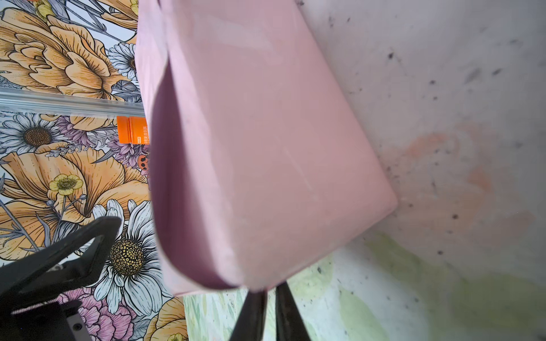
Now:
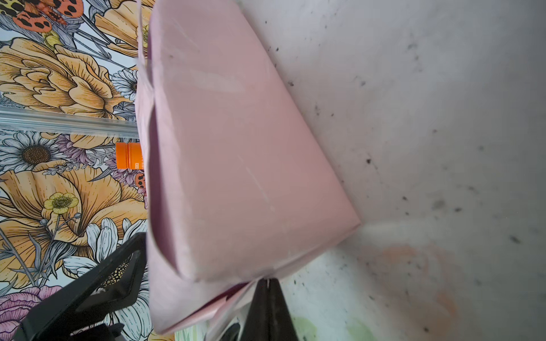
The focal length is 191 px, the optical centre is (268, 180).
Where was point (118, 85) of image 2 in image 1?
[115, 61]
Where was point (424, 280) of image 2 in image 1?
[454, 163]
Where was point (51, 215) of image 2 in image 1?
[57, 196]
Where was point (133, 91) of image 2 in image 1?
[131, 68]
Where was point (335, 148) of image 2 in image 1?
[353, 55]
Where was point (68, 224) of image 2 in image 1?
[74, 205]
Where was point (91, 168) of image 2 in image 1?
[93, 150]
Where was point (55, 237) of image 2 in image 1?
[62, 217]
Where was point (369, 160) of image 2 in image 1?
[391, 54]
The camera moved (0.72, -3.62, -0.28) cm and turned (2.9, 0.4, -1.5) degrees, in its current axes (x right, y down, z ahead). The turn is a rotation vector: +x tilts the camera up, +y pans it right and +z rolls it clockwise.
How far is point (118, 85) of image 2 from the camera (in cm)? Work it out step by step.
Match in image 1: (115, 61)
Lens distortion: small, but non-square pixels can throw off triangulation
Depth ≈ 52.0 cm
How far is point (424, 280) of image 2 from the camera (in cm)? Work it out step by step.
Match in image 1: (454, 163)
Lens distortion: small, but non-square pixels can throw off triangulation
Depth ≈ 7.3 cm
